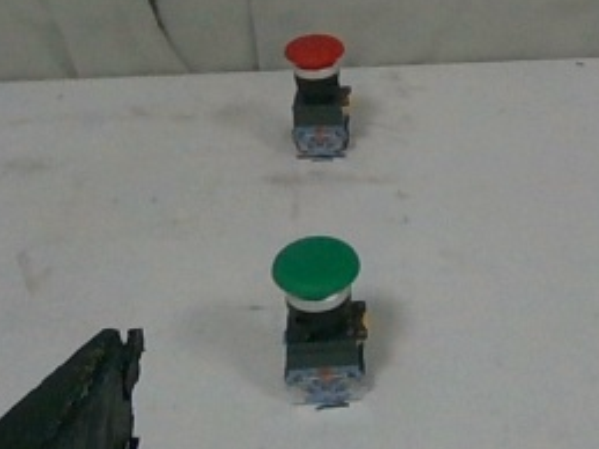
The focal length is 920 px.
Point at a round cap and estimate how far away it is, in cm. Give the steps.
Pixel: (313, 267)
Opposite edges: (274, 268), (357, 268)
Apparent size = 357 − 274 = 83 px
Physical size ≈ 3.6 cm
Distance from the camera = focal length × physical size ÷ apparent size = 920 × 3.6 ÷ 83 = 39.9 cm
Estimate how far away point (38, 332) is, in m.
0.48
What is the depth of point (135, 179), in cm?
59.6
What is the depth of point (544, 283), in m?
0.50
